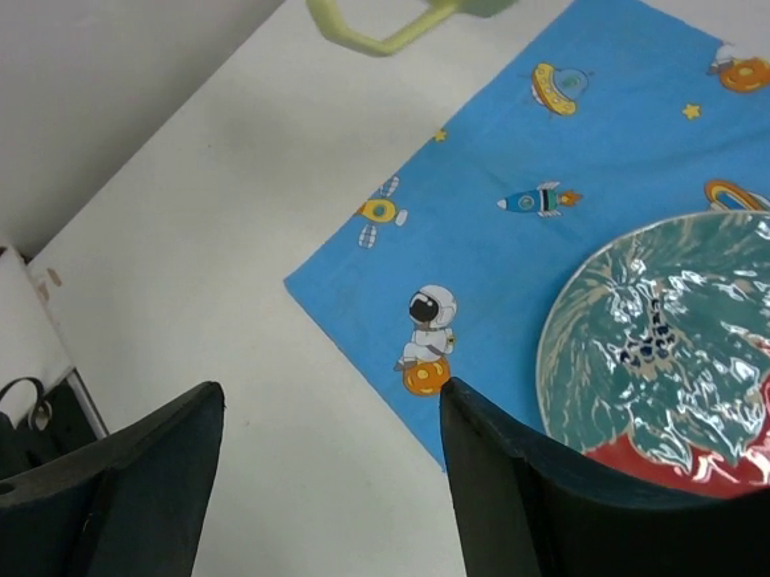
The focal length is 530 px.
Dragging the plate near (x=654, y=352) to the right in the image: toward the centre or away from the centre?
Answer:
Away from the centre.
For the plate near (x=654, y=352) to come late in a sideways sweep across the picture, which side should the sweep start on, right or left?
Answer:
Left.
